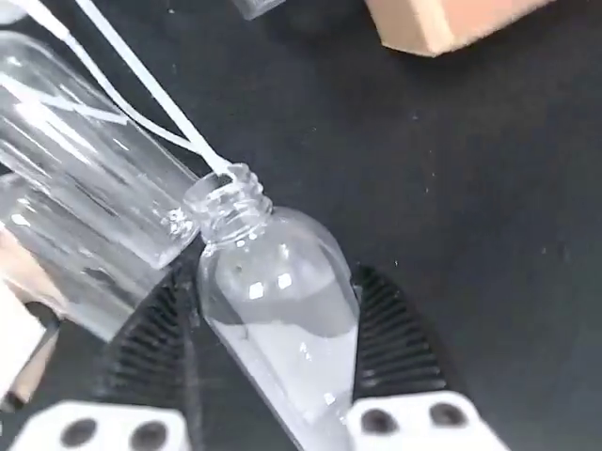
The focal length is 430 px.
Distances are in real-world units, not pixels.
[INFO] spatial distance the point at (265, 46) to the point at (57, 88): 3.2 inches
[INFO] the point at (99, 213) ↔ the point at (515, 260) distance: 8.0 inches
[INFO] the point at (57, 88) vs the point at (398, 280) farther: the point at (398, 280)
